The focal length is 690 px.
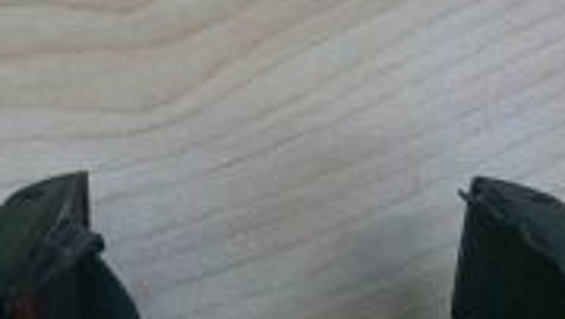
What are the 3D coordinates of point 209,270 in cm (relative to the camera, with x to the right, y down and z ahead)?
(-1.3, 1.9, 11.6)

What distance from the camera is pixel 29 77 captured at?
133mm

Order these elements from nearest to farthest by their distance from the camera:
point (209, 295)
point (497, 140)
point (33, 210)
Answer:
point (33, 210) < point (209, 295) < point (497, 140)

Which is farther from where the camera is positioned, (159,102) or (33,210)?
(159,102)

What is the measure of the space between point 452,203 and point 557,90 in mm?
35

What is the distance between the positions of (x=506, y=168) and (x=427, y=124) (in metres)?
0.016

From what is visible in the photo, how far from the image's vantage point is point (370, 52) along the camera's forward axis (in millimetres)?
142

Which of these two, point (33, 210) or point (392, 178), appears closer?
point (33, 210)

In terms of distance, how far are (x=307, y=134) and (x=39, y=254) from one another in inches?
2.63

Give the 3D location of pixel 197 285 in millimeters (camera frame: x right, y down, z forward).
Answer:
(-15, 22, 115)

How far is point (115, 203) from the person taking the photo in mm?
121

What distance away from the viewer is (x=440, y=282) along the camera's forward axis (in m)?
0.119

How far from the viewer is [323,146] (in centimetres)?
13.0

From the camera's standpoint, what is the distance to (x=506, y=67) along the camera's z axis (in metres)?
0.143

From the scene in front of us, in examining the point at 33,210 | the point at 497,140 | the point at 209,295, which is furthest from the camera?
the point at 497,140

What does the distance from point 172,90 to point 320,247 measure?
0.140ft

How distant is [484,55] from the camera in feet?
0.471

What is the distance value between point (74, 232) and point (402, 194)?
0.208 feet

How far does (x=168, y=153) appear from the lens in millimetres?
127

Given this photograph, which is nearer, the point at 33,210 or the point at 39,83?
the point at 33,210

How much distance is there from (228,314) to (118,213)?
2.7 centimetres

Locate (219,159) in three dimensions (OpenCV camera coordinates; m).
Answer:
(-0.012, 0.000, 0.127)

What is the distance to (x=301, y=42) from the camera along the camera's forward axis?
142mm
